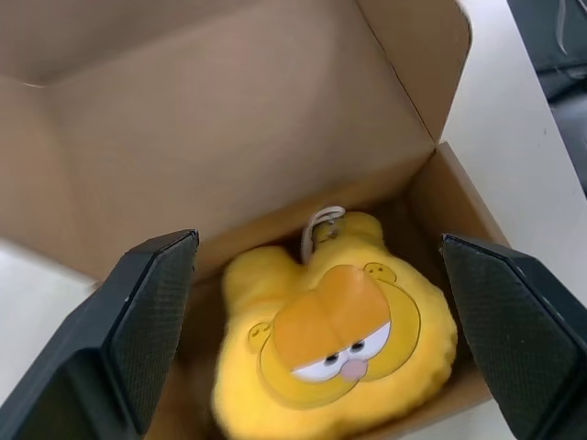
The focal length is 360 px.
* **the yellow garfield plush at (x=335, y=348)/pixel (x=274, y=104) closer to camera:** the yellow garfield plush at (x=335, y=348)
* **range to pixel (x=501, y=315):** 3.0 in
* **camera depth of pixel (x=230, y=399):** 6.2 in
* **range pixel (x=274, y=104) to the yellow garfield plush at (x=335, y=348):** 5.1 in
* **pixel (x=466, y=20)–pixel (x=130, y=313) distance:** 5.1 in
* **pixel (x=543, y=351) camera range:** 2.5 in
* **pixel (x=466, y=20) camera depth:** 4.6 in
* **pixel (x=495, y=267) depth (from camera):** 3.0 in
